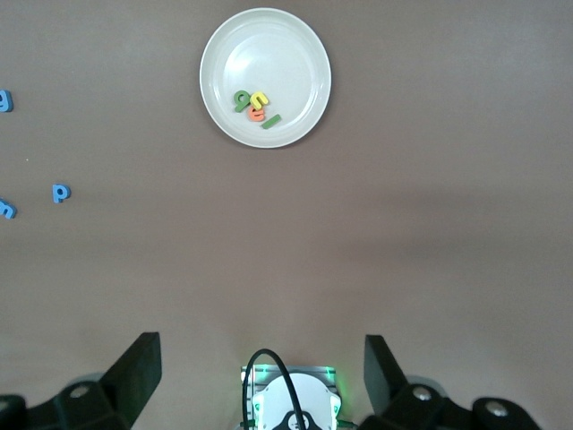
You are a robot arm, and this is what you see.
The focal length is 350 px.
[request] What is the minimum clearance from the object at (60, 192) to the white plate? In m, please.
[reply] 0.29 m
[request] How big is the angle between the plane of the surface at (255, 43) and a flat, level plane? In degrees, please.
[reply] 3 degrees
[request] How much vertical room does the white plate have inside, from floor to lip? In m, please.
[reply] 0.02 m
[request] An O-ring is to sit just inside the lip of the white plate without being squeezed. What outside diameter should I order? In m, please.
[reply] 0.19 m
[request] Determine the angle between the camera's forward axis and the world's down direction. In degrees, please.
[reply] 18 degrees
